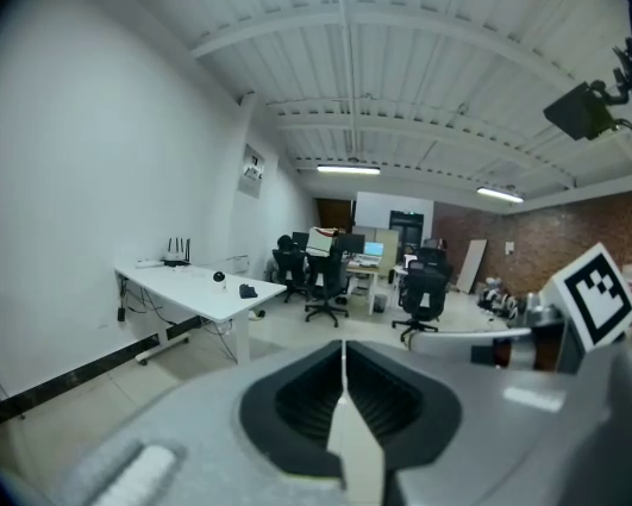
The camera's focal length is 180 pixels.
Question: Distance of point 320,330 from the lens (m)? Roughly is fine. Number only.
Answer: 2.01

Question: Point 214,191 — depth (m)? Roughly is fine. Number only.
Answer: 1.83

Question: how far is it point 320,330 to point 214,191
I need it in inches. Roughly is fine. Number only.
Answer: 78

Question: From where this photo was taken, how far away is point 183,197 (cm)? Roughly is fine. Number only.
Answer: 146

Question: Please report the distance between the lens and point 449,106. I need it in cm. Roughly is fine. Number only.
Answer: 139

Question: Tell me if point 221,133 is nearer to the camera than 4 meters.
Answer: yes

